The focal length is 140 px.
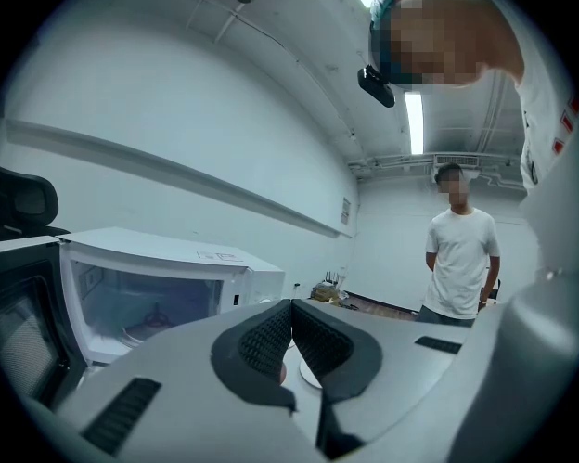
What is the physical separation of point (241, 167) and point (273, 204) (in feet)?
1.811

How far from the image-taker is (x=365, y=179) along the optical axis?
10.661ft

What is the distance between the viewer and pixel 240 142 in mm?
1176

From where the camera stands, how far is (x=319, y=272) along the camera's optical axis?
2.566 meters

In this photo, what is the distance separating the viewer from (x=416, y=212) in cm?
236.0

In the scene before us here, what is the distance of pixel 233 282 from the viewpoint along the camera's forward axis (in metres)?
0.255

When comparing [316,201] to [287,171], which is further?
[316,201]

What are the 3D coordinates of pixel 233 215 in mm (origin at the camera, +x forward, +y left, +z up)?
(1363, 570, 161)

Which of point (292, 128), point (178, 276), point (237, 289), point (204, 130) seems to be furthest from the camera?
point (292, 128)

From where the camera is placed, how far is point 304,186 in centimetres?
186.7

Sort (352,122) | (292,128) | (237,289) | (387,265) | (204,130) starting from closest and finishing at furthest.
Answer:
1. (237,289)
2. (204,130)
3. (292,128)
4. (352,122)
5. (387,265)

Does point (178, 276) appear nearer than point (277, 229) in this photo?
Yes

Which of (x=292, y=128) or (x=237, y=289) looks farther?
(x=292, y=128)

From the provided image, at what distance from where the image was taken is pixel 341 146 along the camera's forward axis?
2376 millimetres

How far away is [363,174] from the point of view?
10.044 ft

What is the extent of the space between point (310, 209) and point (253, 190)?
36.60 inches

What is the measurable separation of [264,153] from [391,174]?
3.123 metres

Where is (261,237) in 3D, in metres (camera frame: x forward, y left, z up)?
(1.620, 0.332, -0.065)

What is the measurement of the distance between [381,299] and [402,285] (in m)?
0.516

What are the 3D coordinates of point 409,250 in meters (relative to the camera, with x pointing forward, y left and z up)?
(2.340, -2.459, -0.381)

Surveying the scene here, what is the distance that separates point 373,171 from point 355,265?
89.12 inches

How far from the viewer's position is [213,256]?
27.7cm

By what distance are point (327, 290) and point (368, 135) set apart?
2.952m
